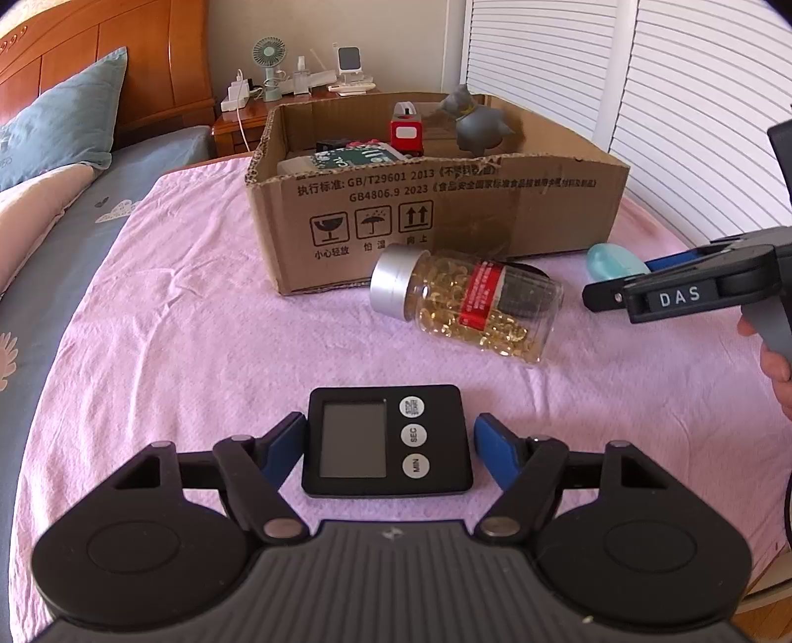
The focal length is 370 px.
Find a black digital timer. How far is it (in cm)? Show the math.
Pixel: (389, 440)
Edges: (306, 444), (467, 439)
Apparent size = sqrt((467 - 306)**2 + (444 - 439)**2) = 161 px
Real size ~ 6.5 cm
Depth = focal length * real size / apparent size = 370 * 6.5 / 161 = 14.9 cm
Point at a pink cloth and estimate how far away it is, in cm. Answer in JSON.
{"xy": [179, 344], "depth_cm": 19.0}
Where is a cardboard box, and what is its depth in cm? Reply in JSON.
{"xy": [545, 193], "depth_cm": 20.2}
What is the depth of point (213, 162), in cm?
38.6
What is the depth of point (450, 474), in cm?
13.6
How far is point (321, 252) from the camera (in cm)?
19.7
